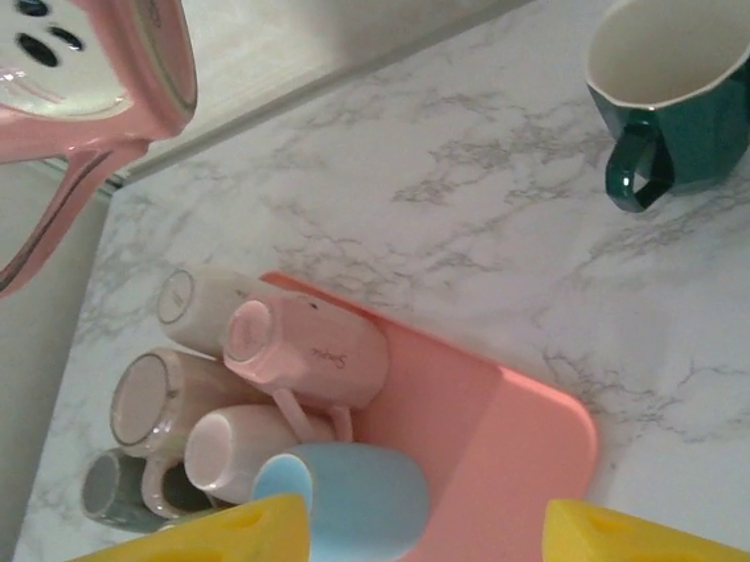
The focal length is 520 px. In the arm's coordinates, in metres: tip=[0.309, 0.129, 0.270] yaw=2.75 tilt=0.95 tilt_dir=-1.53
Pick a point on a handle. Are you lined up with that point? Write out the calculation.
Handle: pixel (639, 146)
Where the gripper would land if lowered vertically: (656, 534)
Offset right in the image ≈ 0.037 m (measured parallel to the ground, though from here the point appears left of the landing spot)
Offset up in the image ≈ 0.184 m
Image right, in the arm's axes = (cos(yaw), sin(yaw)) = (cos(2.75), sin(2.75)) = (-0.924, 0.382)
Image up, in the arm's axes = (-sin(yaw), cos(yaw)) = (-0.382, -0.924)
Move = offset right × image right + offset up × image up = 0.037 × (-0.924, 0.382) + 0.184 × (-0.382, -0.924) = (-0.104, -0.156) m
Goal = tip + move = (0.309, 0.129) + (-0.104, -0.156) = (0.205, -0.027) m
Length of the move = √((-0.104)² + (-0.156)²) = 0.187 m
Lined up (within 0.02 m)? 0.187 ≥ 0.02, so no
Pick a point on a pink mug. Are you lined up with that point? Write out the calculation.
Pink mug: pixel (98, 78)
Where the gripper would land if lowered vertically: (656, 534)
Offset right in the image ≈ -0.069 m
Offset up in the image ≈ 0.104 m
Image right, in the arm's axes = (cos(yaw), sin(yaw)) = (cos(2.75), sin(2.75)) = (-0.924, 0.382)
Image up, in the arm's axes = (-sin(yaw), cos(yaw)) = (-0.382, -0.924)
Move = offset right × image right + offset up × image up = -0.069 × (-0.924, 0.382) + 0.104 × (-0.382, -0.924) = (0.024, -0.122) m
Goal = tip + move = (0.309, 0.129) + (0.024, -0.122) = (0.333, 0.007) m
Length of the move = √(0.024² + (-0.122)²) = 0.124 m
Lined up (within 0.02 m)? 0.124 ≥ 0.02, so no
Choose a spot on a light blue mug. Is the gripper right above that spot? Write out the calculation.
Light blue mug: pixel (365, 492)
Where the gripper would land if lowered vertically: (656, 534)
Offset right in the image ≈ -0.156 m
Offset up in the image ≈ 0.024 m
Image right, in the arm's axes = (cos(yaw), sin(yaw)) = (cos(2.75), sin(2.75)) = (-0.924, 0.382)
Image up, in the arm's axes = (-sin(yaw), cos(yaw)) = (-0.382, -0.924)
Move = offset right × image right + offset up × image up = -0.156 × (-0.924, 0.382) + 0.024 × (-0.382, -0.924) = (0.135, -0.082) m
Goal = tip + move = (0.309, 0.129) + (0.135, -0.082) = (0.444, 0.047) m
Length of the move = √(0.135² + (-0.082)²) = 0.158 m
Lined up (within 0.02 m)? 0.158 ≥ 0.02, so no
